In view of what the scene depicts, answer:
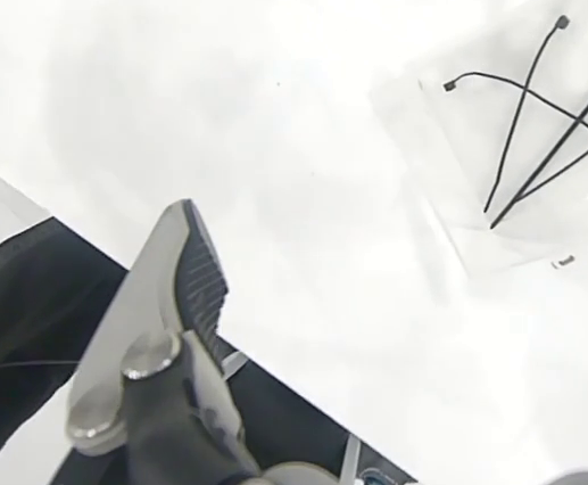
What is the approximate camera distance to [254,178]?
0.988ft

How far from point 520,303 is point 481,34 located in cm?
14.0

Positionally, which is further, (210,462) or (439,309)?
(439,309)

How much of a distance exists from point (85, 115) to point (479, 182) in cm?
24.0

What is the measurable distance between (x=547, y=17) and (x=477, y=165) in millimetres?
75

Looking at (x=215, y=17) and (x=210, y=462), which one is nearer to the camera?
(x=210, y=462)

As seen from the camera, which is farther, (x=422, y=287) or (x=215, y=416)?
(x=422, y=287)

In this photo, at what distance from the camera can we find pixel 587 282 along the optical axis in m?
0.226

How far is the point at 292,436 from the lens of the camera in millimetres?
745

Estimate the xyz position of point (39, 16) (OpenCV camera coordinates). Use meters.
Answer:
(-0.135, -0.129, 0.320)

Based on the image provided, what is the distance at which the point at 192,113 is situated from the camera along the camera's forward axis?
0.300 metres

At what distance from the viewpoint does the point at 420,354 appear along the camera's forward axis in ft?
1.002

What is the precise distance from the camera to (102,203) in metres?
0.378

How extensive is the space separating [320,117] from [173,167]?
109 millimetres

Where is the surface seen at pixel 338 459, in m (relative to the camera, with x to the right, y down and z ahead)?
(0.072, 0.287, 0.744)

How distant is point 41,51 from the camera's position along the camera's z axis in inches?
13.11

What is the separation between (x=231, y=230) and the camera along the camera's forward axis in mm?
332

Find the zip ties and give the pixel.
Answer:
[523,106]

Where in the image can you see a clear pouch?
(433,142)
